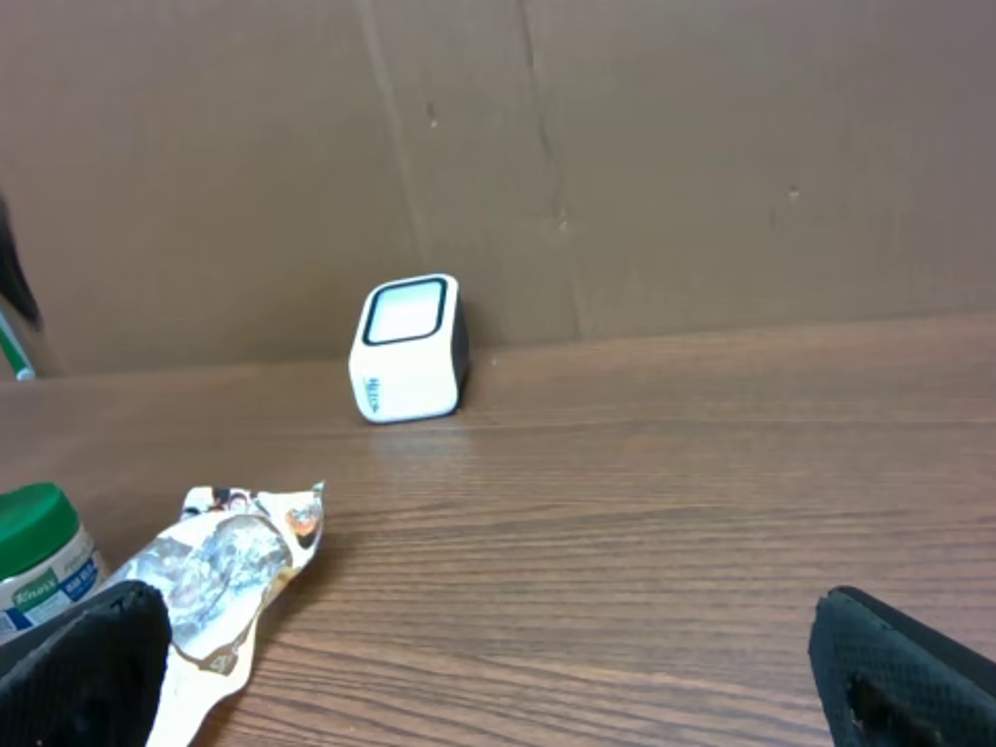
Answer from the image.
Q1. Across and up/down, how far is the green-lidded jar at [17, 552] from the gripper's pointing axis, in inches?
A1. Left 10.4 inches; down 6.8 inches

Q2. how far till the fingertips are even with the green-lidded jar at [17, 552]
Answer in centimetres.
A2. 21.9 centimetres

